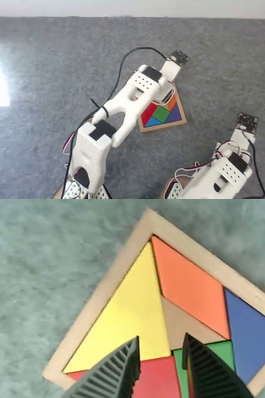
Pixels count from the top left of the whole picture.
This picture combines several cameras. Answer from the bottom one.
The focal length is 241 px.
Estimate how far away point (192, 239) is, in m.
0.132
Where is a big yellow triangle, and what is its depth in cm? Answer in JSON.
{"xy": [126, 314], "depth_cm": 14.1}
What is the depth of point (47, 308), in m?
0.146
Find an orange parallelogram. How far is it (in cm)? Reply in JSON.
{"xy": [192, 285], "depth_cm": 13.7}
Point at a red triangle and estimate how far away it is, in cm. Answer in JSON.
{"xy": [158, 386], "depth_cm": 15.1}
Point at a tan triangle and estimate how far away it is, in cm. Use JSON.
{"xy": [182, 325], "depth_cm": 14.2}
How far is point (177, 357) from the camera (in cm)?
14.7
